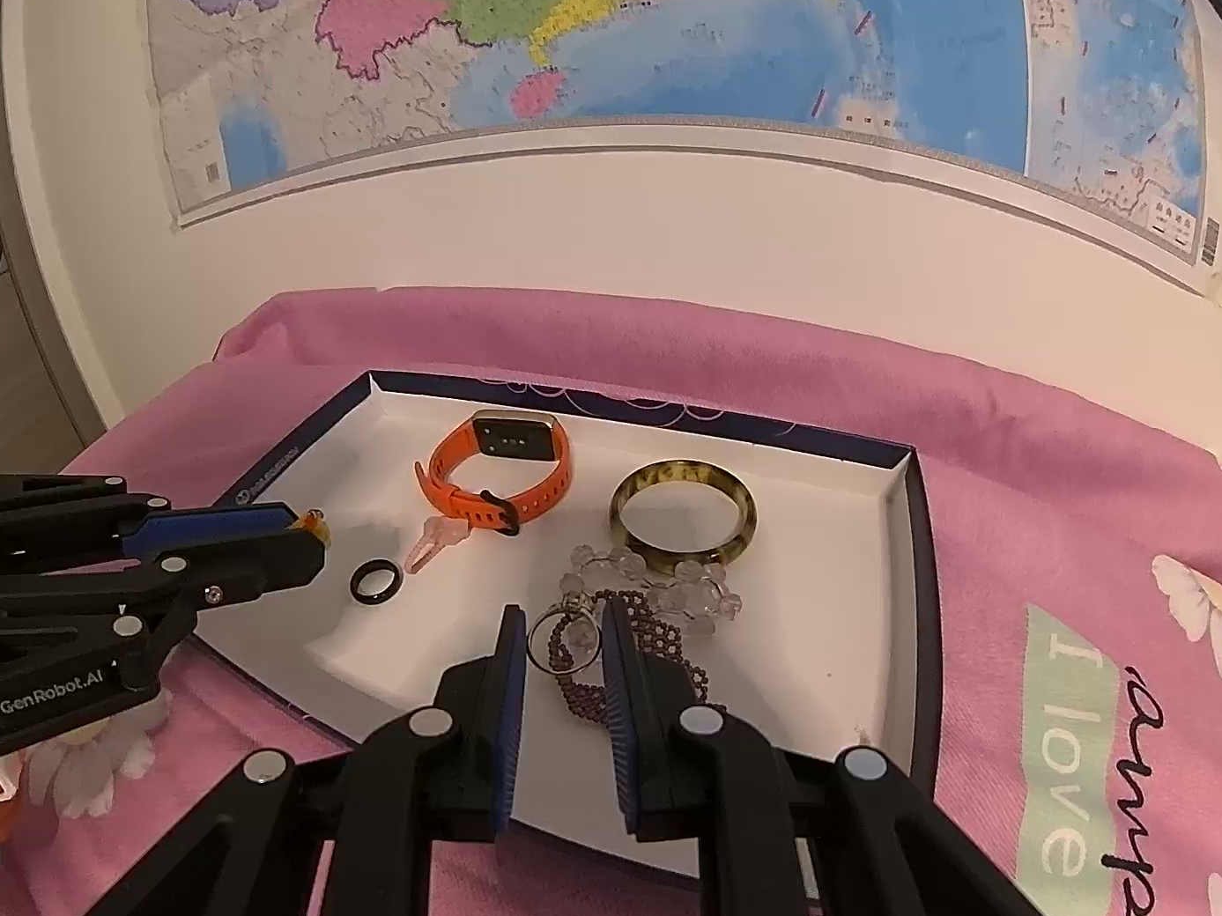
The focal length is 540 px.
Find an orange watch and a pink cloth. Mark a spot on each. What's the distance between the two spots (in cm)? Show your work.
Orange watch: at (491, 432), depth ≈ 26.4 cm
Pink cloth: at (1014, 504), depth ≈ 19.3 cm
Gap across the image ≈ 25.6 cm
Depth gap = 26.4 − 19.3 = 7.1 cm
Total distance = √(gap across the image² + depth gap²) = √(25.6² + 7.1²) = 26.6 cm
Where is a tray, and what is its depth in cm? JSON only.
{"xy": [833, 659], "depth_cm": 16.8}
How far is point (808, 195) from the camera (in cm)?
23.6
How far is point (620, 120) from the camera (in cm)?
25.4
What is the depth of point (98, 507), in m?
0.123
